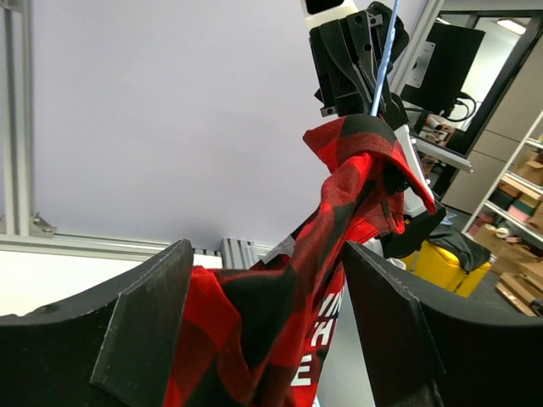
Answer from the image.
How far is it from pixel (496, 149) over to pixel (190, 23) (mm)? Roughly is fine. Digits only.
4622

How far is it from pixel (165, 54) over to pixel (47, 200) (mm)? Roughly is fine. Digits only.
384

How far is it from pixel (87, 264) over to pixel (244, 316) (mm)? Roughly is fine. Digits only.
677

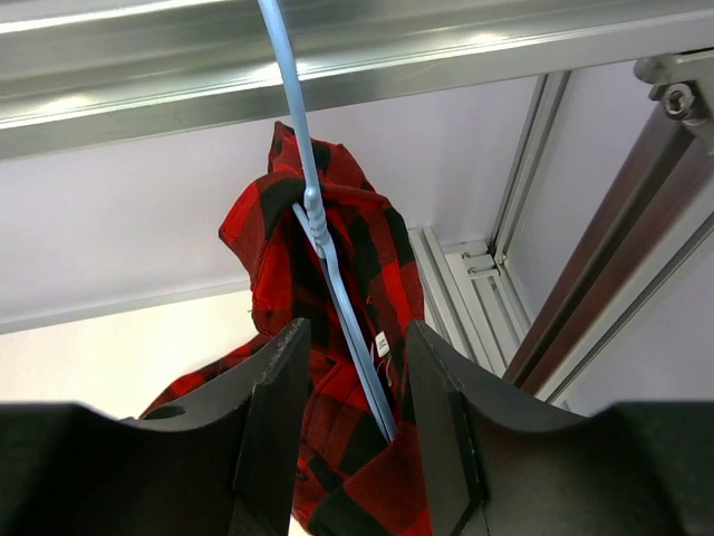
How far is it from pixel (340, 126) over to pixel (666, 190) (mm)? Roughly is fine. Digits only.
372

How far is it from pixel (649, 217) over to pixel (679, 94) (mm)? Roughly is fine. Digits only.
54

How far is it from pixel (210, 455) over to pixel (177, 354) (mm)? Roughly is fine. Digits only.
603

